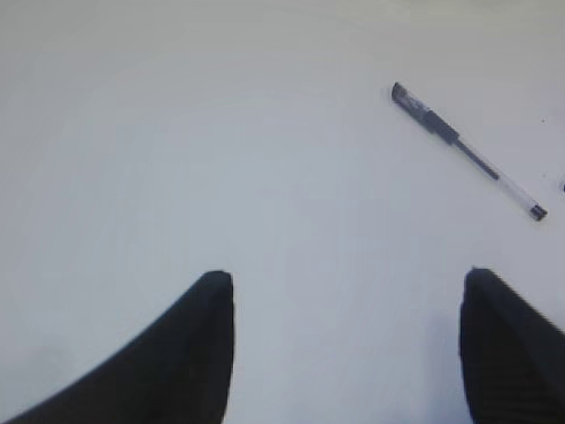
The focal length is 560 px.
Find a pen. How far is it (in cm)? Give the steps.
Pixel: (403, 99)
Opposite edges: (392, 89), (545, 216)
Size in pixels = sqrt((545 - 392)^2 + (216 - 89)^2) = 199 px
Physical size: about 14.9 cm
Depth = focal length * physical size / size in pixels = 560 * 14.9 / 199 = 41.9 cm
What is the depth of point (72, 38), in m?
0.486
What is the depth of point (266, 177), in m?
0.406
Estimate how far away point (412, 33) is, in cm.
49.5
